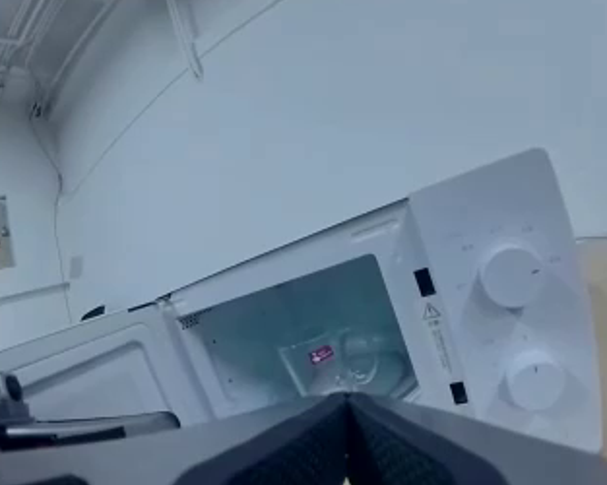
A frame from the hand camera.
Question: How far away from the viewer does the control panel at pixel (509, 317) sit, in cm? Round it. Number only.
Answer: 16

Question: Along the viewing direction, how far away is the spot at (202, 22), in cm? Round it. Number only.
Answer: 135

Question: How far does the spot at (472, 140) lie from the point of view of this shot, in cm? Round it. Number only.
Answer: 86

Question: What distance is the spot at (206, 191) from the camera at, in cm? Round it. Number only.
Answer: 142

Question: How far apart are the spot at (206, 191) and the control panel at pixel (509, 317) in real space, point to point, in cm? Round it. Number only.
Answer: 143

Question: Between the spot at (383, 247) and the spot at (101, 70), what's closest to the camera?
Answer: spot at (383, 247)

